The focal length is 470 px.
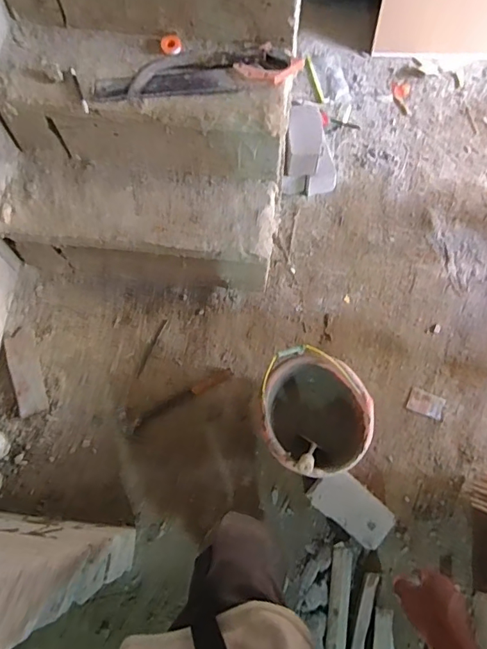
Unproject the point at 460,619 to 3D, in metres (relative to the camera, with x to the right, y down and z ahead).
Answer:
(0.238, 0.324, 0.513)

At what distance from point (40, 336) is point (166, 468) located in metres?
0.557

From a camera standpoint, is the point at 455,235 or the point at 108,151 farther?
the point at 455,235

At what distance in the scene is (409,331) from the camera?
4.770ft

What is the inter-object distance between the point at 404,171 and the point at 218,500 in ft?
4.184

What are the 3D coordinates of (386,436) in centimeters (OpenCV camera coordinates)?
(40.9, 32.2, 134.1)

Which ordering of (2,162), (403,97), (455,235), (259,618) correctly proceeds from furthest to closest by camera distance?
(403,97) → (455,235) → (2,162) → (259,618)

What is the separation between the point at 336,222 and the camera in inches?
62.29

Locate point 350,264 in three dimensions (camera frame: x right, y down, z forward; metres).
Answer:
(0.352, -0.199, 1.536)

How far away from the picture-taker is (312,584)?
1183 mm

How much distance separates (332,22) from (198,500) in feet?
6.616

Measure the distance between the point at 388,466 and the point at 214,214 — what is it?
0.862 metres

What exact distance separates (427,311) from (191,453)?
2.780 ft

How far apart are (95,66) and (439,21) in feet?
4.680

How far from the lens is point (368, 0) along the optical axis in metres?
2.063

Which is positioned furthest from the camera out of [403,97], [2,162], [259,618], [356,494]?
[403,97]

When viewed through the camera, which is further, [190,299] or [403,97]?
[403,97]

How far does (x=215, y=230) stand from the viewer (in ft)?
4.264

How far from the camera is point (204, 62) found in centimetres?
119.1

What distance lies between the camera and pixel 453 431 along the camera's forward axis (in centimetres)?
134.1

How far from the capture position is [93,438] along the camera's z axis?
1.328 meters

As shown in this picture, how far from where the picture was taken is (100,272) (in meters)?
1.462

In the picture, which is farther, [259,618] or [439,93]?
[439,93]
